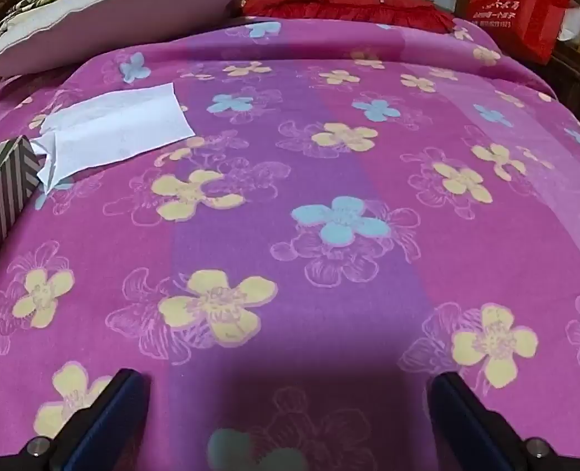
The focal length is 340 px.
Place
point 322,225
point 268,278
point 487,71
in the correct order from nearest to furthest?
point 268,278, point 322,225, point 487,71

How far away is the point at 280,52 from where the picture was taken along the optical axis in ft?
1.070

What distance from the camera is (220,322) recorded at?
0.412 ft

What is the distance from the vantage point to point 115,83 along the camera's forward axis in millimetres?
304

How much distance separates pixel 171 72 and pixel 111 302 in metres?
0.280

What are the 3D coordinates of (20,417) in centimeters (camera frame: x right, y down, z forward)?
(-11.0, 6.9, 8.9)

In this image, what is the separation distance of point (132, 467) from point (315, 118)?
0.761ft

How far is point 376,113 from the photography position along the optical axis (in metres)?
0.247

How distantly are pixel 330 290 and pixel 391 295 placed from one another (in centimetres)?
2.6

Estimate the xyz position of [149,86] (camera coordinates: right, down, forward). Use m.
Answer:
(-0.136, -0.152, 0.293)

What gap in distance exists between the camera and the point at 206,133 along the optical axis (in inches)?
8.67

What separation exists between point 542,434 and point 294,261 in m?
0.132

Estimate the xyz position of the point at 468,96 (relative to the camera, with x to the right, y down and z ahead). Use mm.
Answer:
(185, -152, 301)

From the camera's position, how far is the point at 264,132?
0.220 metres

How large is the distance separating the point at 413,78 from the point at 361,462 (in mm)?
347

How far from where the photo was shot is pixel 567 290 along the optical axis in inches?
5.42

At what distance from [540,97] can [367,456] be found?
0.477m

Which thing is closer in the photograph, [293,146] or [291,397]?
[291,397]

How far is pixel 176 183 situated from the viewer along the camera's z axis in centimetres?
18.3

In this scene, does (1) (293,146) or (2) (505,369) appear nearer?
(2) (505,369)

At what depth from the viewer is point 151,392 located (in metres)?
0.105

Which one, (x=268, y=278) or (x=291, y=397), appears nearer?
(x=291, y=397)

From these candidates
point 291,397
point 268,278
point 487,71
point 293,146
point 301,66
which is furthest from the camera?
point 487,71
